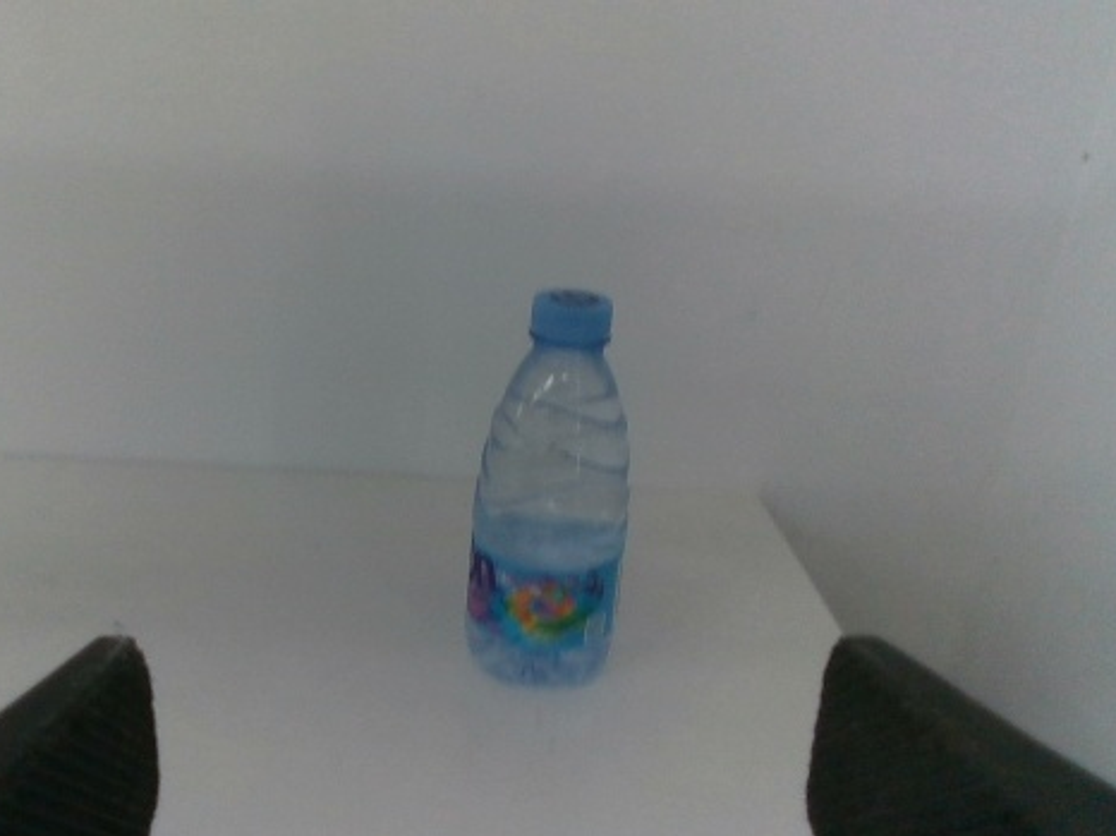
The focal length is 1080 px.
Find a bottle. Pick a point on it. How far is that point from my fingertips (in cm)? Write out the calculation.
Where the fingertips would meet: pixel (488, 719), depth ~ 11.9 cm
Bottle: pixel (554, 492), depth ~ 43.6 cm
Ahead = object depth - fingertip depth = 43.6 - 11.9 = 31.7 cm
Right of the fingertips ~ 4.4 cm
Down from the fingertips ~ -0.7 cm
Total distance = sqrt(ahead**2 + right**2 + down**2) = sqrt(31.7**2 + 4.4**2 + (-0.7)**2) = 32.0 cm
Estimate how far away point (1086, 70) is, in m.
0.570
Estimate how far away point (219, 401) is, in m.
0.646
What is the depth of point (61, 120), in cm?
57.9
